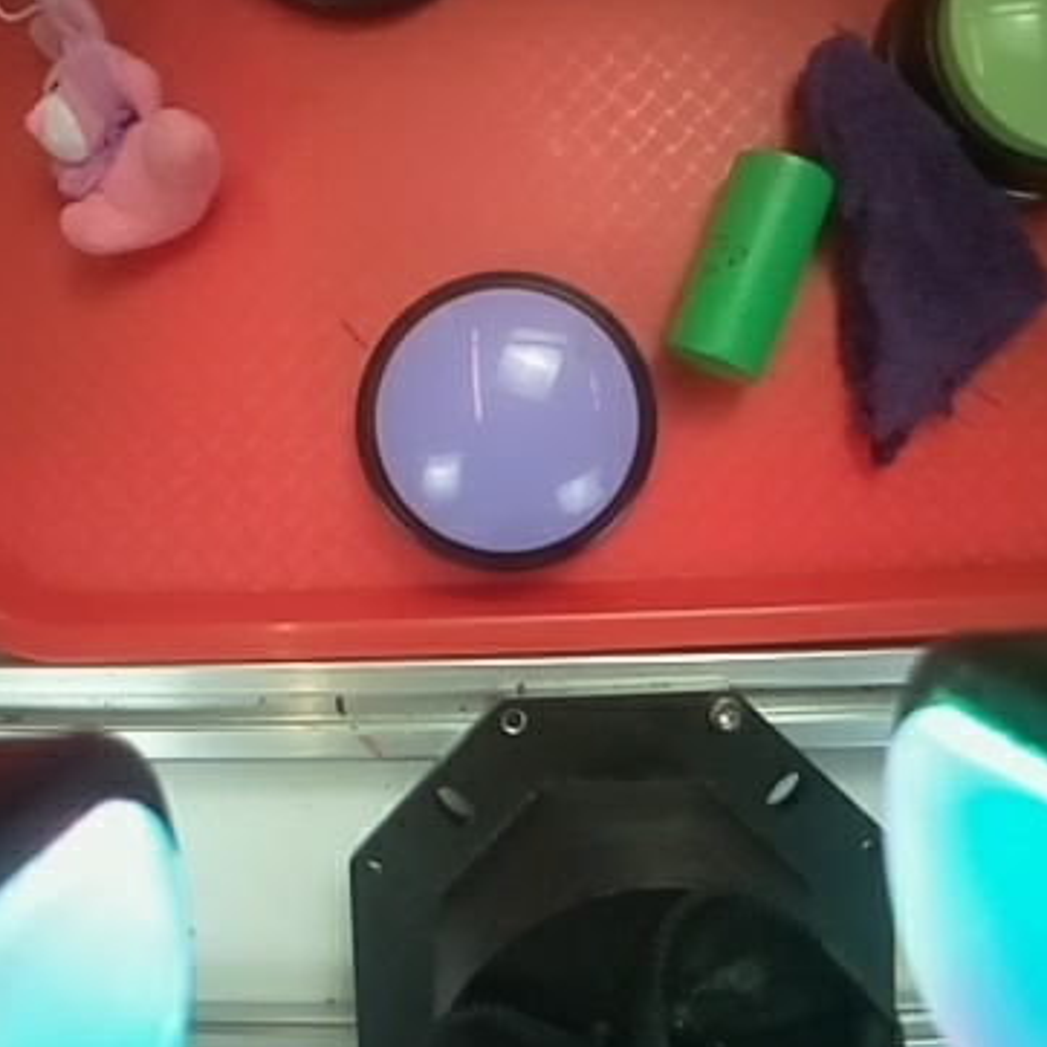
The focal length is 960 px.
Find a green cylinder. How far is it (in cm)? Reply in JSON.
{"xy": [747, 261], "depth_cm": 26.3}
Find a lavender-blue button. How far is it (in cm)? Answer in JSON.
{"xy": [510, 415], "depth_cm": 25.2}
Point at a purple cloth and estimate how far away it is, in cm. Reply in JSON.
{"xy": [912, 238], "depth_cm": 26.7}
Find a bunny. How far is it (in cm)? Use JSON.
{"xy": [120, 140], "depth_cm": 26.1}
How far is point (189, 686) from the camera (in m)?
0.275
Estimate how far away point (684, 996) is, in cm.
19.8
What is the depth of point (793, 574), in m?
0.283
